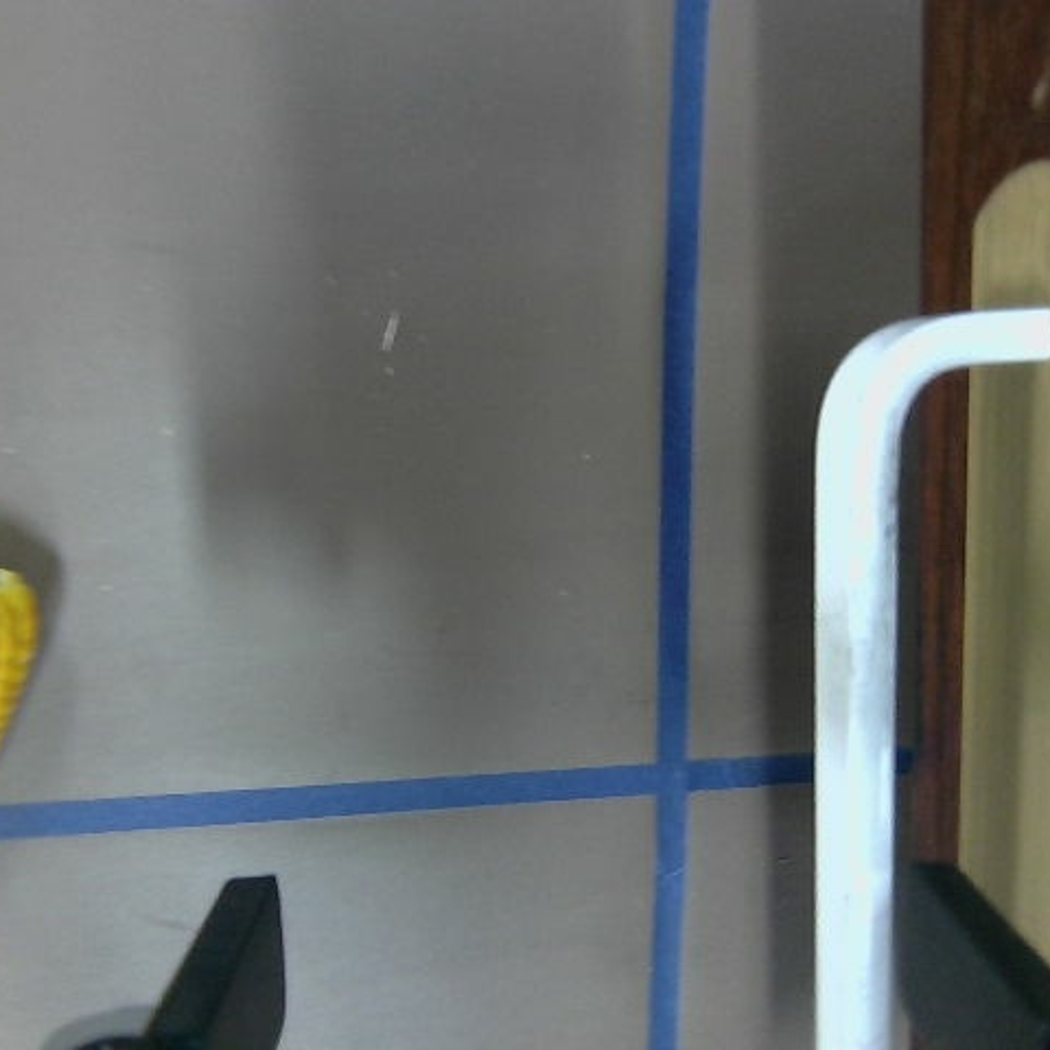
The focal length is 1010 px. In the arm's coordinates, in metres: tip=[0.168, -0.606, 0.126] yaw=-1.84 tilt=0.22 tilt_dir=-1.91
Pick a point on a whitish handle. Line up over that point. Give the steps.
Whitish handle: pixel (900, 359)
Spot straight below the gripper: (444, 666)
Gap right in the image ≈ 0.048 m
Gap up in the image ≈ 0.082 m
Image right, in the arm's axes = (cos(yaw), sin(yaw)) = (cos(-1.84), sin(-1.84)) = (-0.266, -0.964)
Image up, in the arm's axes = (-sin(yaw), cos(yaw)) = (0.964, -0.266)
Move = gap right × image right + gap up × image up = 0.048 × (-0.266, -0.964) + 0.082 × (0.964, -0.266) = (0.066, -0.068) m
Target = tip + move = (0.168, -0.606) + (0.066, -0.068) = (0.234, -0.674) m
Distance to move = √(0.066² + (-0.068)²) = 0.095 m
Lined up before moving (within 0.02 m)? 0.095 ≥ 0.02, so no
